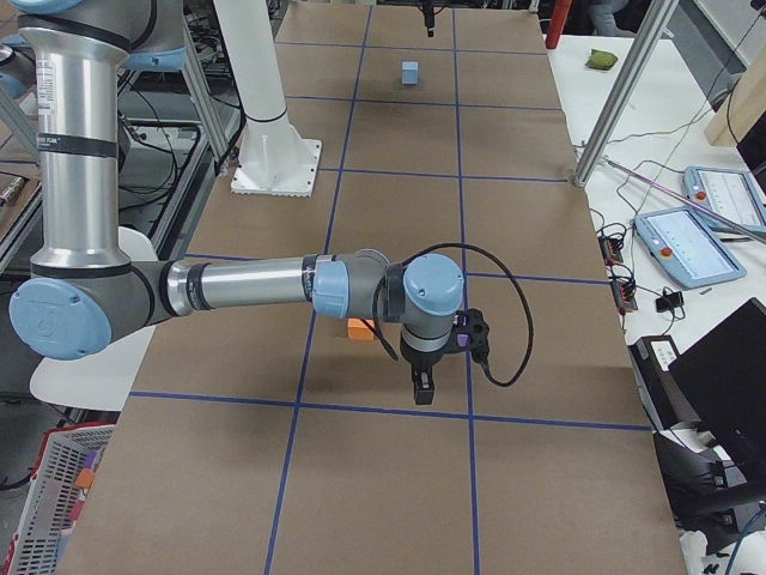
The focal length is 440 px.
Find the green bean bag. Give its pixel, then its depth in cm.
(600, 59), 201.8 cm
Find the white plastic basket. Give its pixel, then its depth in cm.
(53, 492), 156.6 cm
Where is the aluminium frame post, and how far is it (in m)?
(654, 22), 1.018 m
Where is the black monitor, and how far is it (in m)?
(711, 471), 0.987 m
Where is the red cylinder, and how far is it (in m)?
(558, 19), 2.025 m
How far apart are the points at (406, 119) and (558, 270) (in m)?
0.804
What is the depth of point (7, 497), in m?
1.563
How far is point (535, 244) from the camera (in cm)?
130.1
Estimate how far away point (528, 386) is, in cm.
104.9
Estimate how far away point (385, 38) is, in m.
1.983
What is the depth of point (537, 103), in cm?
170.5
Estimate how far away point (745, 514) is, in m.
0.948
